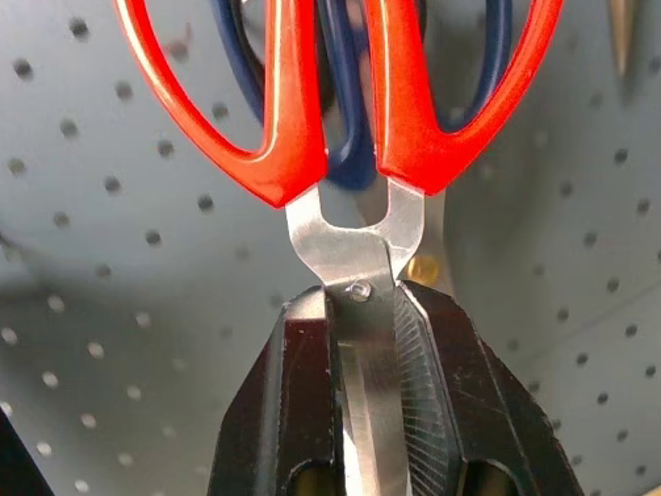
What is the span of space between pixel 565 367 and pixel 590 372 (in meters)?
0.015

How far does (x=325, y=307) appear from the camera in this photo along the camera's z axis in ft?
0.285

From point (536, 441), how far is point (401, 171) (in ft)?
0.163

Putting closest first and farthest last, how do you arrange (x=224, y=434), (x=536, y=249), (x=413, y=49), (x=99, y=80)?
(x=224, y=434), (x=413, y=49), (x=99, y=80), (x=536, y=249)

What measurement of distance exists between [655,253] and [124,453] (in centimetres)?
27.6

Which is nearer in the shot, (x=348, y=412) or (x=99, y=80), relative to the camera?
(x=348, y=412)

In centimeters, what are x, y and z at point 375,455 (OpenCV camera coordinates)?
(0.9, 4.0, 10.0)

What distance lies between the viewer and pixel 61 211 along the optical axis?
212 mm

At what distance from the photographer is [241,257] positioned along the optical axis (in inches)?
8.81

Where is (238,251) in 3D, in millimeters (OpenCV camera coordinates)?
(-40, 2, 223)

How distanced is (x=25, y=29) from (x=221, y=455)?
0.199 meters

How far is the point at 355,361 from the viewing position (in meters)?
0.097

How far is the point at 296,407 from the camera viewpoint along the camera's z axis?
0.215ft

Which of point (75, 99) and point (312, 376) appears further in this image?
point (75, 99)

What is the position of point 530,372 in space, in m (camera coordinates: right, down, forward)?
(0.101, 0.064, 0.264)

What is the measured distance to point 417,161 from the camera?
93mm

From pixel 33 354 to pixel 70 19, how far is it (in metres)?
0.145

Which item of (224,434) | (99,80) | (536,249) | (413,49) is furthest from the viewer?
(536,249)

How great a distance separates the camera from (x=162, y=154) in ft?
0.689

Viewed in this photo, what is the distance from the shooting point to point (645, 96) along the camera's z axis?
0.223m

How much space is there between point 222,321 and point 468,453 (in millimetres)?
183

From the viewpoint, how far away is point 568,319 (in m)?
0.257

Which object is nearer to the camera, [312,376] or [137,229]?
[312,376]
